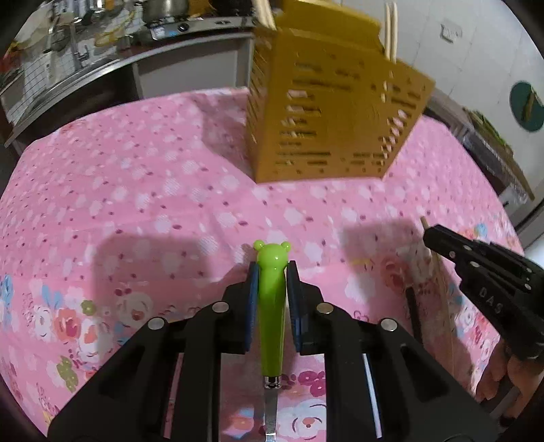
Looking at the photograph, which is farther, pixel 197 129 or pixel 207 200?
pixel 197 129

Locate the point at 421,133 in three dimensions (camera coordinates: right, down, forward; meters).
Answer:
(0.305, -0.171, 0.325)

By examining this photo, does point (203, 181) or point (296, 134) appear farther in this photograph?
point (203, 181)

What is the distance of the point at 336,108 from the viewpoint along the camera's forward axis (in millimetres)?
134

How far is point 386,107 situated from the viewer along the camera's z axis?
137 mm

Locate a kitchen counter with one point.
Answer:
(102, 65)

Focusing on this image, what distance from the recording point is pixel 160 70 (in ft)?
2.140

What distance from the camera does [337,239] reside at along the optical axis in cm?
16.3

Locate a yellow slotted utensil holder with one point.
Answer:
(333,116)

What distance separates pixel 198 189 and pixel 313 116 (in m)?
0.110

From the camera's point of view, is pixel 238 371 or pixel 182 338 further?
pixel 238 371

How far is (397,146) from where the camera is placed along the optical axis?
0.590 ft

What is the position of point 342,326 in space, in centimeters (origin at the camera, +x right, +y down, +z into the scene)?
(2.4, 3.7, 6.1)

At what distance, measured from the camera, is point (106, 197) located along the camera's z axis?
15.2cm

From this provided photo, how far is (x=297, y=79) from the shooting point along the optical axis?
0.110 meters

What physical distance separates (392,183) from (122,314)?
0.287 m

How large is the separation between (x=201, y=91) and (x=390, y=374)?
14.27 inches

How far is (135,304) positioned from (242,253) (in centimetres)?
8.7

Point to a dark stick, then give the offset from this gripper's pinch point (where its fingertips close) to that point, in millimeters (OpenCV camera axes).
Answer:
[413, 316], offset (119, 49, 1)

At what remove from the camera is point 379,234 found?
0.562 ft
